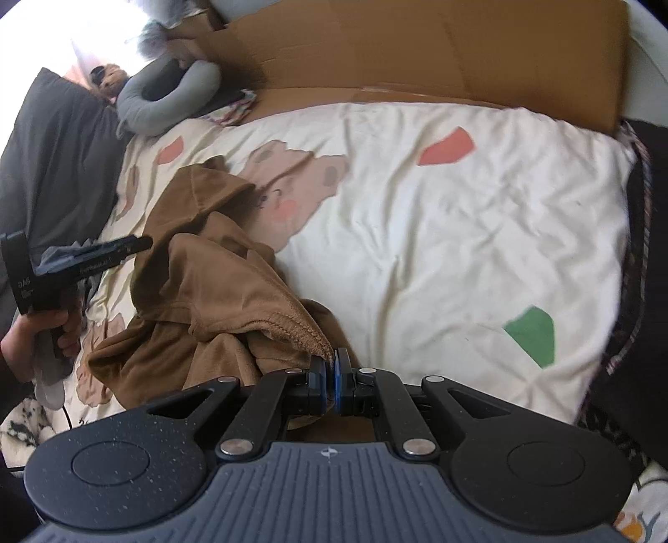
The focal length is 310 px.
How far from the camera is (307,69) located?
53.5cm

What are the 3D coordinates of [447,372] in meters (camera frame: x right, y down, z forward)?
(0.096, 0.073, 0.238)

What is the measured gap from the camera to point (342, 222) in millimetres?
347

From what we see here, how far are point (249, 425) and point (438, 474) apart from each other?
41 mm

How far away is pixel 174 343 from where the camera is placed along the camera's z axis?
1.142ft

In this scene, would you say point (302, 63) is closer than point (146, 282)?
No

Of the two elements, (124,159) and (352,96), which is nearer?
(352,96)

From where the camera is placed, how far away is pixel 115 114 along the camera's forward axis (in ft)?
1.941

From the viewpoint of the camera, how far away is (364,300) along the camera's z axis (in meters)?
0.296

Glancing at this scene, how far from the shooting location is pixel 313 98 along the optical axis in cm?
55.0

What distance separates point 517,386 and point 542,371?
2.4 centimetres

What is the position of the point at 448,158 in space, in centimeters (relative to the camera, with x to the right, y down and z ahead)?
(13.8, -15.0, 32.7)

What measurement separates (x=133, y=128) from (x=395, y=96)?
0.593 metres

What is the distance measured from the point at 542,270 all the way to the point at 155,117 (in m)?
0.765

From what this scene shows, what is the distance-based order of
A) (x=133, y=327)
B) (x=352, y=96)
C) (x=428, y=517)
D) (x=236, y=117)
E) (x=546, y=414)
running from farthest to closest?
(x=236, y=117) > (x=352, y=96) > (x=133, y=327) > (x=546, y=414) > (x=428, y=517)

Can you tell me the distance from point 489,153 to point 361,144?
17.2 cm

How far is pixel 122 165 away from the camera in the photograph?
0.635 m

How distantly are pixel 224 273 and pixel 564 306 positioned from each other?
0.298 m

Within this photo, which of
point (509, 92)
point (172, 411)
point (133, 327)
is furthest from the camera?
point (133, 327)

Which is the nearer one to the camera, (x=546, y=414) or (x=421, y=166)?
(x=546, y=414)

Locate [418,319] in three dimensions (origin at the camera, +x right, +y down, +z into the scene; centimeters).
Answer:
(7.7, 3.1, 26.8)

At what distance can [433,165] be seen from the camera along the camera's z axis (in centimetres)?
33.1

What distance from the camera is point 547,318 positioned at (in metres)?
0.216
